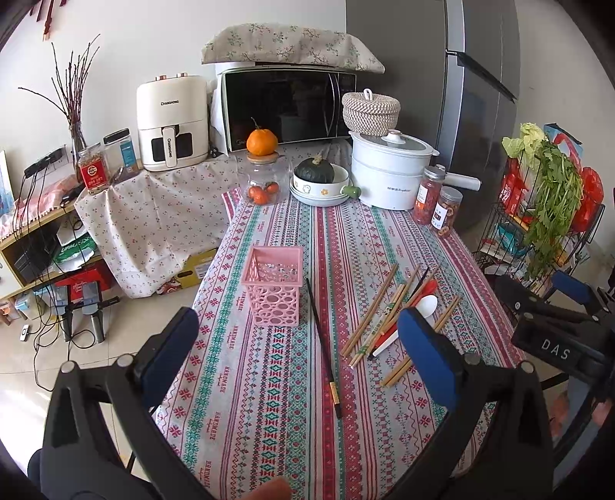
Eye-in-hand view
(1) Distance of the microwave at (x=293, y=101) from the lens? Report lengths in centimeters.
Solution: I'd estimate 62.9 cm.
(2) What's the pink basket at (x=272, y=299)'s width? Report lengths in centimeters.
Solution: About 7.0 cm across.
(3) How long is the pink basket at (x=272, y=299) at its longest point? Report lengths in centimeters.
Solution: It comes to about 11.7 cm.
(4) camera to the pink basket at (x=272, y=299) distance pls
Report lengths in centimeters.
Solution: 30.5 cm or so.
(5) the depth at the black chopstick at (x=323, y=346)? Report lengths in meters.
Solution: Its depth is about 0.311 m.
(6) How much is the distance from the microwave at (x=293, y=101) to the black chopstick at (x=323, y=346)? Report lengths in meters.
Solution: Estimated: 0.657 m.
